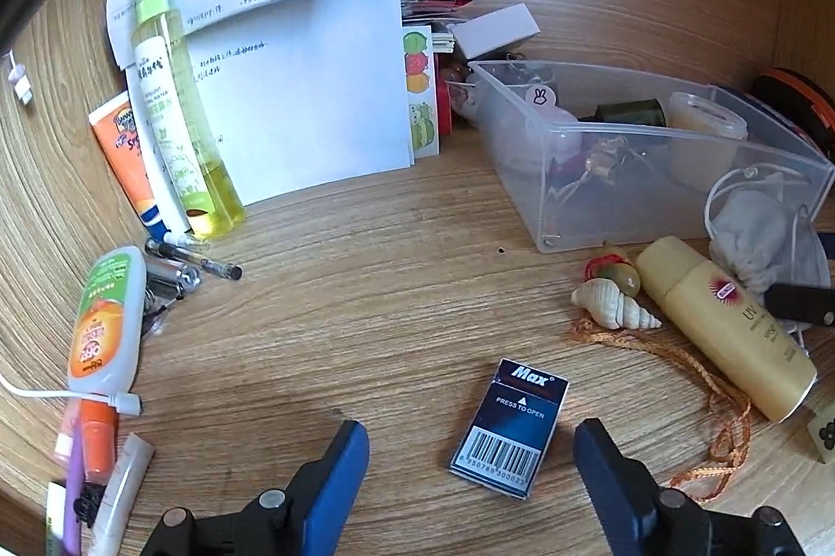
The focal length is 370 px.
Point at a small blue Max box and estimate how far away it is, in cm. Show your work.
Location: (506, 442)
Edges: (477, 412), (549, 443)
Size in pixels = √((549 - 477)² + (443 - 412)²) = 78 px
Real size ≈ 2.6 cm
Depth = focal length · real size / size in pixels = 370 · 2.6 / 78 = 12.3 cm
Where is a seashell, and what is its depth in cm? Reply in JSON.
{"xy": [601, 298], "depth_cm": 14.4}
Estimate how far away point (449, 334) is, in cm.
15.2
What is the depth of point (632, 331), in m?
0.146
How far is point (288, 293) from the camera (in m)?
0.171
